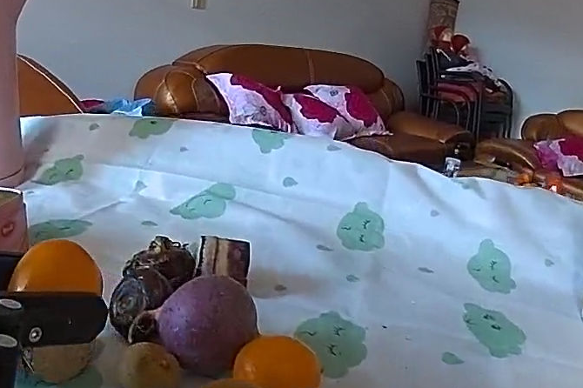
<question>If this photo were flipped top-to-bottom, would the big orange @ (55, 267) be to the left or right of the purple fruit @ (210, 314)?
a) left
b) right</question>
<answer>a</answer>
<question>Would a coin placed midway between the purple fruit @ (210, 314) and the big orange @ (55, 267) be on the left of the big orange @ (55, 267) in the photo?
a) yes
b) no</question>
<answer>b</answer>
